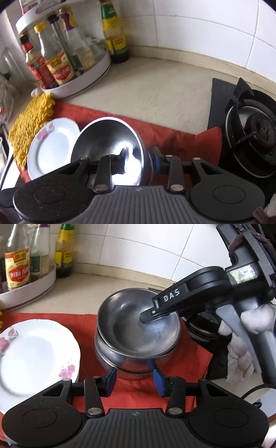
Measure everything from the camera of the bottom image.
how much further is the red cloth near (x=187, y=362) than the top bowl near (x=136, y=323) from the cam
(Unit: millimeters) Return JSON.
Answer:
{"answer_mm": 78}
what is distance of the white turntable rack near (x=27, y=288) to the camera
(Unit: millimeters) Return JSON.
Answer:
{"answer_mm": 234}
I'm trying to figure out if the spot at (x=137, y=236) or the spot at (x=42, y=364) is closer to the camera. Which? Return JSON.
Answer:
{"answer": "spot at (x=42, y=364)"}
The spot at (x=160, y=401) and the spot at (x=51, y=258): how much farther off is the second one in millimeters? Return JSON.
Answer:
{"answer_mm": 204}
